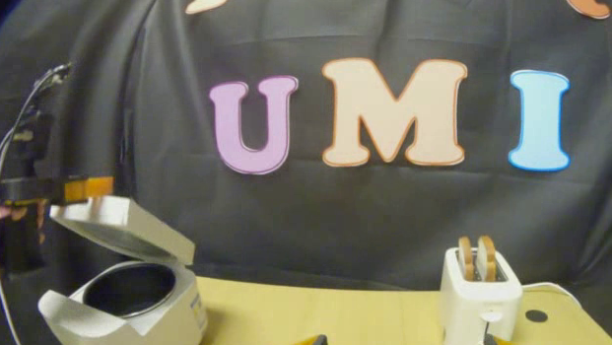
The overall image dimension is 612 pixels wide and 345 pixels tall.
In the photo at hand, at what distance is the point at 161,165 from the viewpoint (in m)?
0.875

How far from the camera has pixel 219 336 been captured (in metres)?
0.538

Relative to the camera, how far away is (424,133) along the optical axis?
0.703 meters

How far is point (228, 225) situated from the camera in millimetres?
901

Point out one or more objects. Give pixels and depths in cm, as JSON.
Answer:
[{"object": "shared toaster", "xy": [479, 301], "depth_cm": 37.3}]

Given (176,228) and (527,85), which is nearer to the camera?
(527,85)

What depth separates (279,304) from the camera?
662 millimetres

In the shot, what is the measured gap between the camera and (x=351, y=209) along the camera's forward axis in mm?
788

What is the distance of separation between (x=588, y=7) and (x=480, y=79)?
0.495m

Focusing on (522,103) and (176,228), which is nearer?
(522,103)

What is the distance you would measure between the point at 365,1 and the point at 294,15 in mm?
190

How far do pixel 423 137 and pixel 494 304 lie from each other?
0.469 metres

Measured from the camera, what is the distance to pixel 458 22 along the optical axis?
2.153 feet

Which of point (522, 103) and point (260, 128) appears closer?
point (522, 103)

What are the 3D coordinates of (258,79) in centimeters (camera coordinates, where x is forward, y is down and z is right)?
(81.7, -28.2, -14.3)

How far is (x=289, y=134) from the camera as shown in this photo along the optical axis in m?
0.815

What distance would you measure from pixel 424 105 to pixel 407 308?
534 millimetres

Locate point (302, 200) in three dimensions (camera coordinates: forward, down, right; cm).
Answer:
(82.7, 8.2, -1.1)
